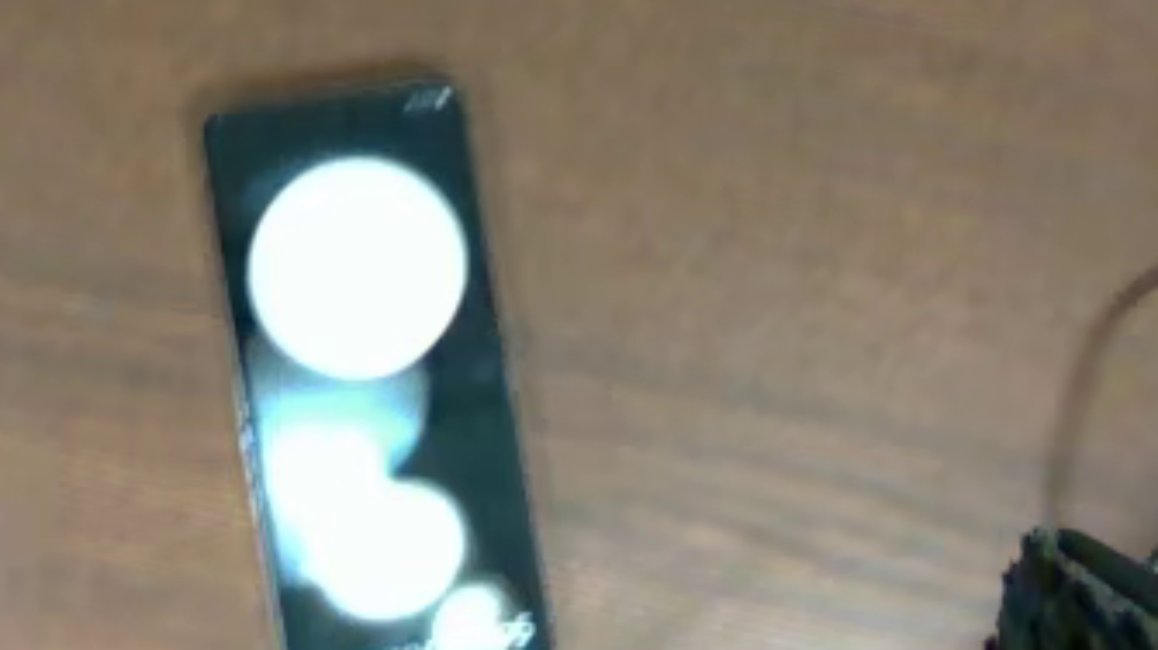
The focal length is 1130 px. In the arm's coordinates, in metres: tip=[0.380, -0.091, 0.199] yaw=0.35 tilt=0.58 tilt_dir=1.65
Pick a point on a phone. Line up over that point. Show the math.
Phone: pixel (381, 447)
Where the gripper would land: (359, 383)
Error right in the picture ≈ 0.006 m
Error up in the picture ≈ -0.017 m
Picture right, in the arm's axes = (cos(yaw), sin(yaw)) = (cos(0.35), sin(0.35)) = (0.939, 0.343)
Picture up, in the arm's axes = (-sin(yaw), cos(yaw)) = (-0.343, 0.939)
Move = error right * picture right + error up * picture up = 0.006 * (0.939, 0.343) + (-0.017) * (-0.343, 0.939) = (0.011, -0.014) m
New position = tip + move = (0.380, -0.091) + (0.011, -0.014) = (0.391, -0.105) m
Distance to move = sqrt(0.011^2 + (-0.014)^2) = 0.018 m
Lined up before moving (within 0.02 m)? 0.018 < 0.02, so yes
